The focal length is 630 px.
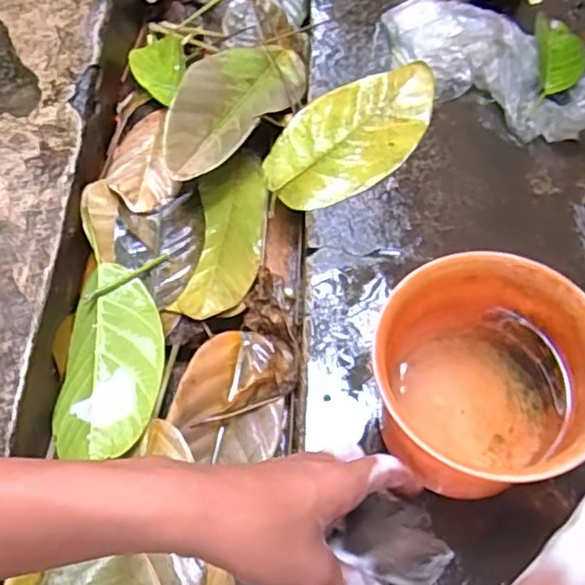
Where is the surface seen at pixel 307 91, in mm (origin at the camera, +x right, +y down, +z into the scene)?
(15, -207, 652)

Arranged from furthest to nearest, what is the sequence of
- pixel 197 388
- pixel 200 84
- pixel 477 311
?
1. pixel 200 84
2. pixel 197 388
3. pixel 477 311

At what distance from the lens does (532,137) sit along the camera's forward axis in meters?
0.584

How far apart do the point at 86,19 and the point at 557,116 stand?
1.596ft

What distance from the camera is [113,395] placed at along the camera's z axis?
50.2 cm

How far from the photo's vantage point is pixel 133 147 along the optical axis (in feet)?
2.130

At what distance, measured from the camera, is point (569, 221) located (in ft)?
1.775

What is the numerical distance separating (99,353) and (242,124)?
0.258m

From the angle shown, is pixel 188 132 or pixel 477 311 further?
pixel 188 132

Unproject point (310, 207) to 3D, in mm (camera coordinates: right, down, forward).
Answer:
(16, -76, 568)

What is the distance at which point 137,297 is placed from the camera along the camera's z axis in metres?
0.556

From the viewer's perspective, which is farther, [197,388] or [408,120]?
[408,120]

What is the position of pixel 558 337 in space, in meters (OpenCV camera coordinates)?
(0.172, 0.029, 0.403)

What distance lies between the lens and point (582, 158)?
57.3cm

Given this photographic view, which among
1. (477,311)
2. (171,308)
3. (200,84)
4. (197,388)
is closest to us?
(477,311)

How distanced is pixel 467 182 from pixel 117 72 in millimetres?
414

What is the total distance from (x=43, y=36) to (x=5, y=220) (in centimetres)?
22.7

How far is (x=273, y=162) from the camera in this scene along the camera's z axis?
1.943 feet

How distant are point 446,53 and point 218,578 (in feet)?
1.669

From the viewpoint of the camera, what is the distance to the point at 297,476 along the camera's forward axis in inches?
12.42

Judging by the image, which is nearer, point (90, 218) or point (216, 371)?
point (216, 371)

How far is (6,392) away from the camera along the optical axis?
0.485 meters

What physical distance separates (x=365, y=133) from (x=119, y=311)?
11.10 inches
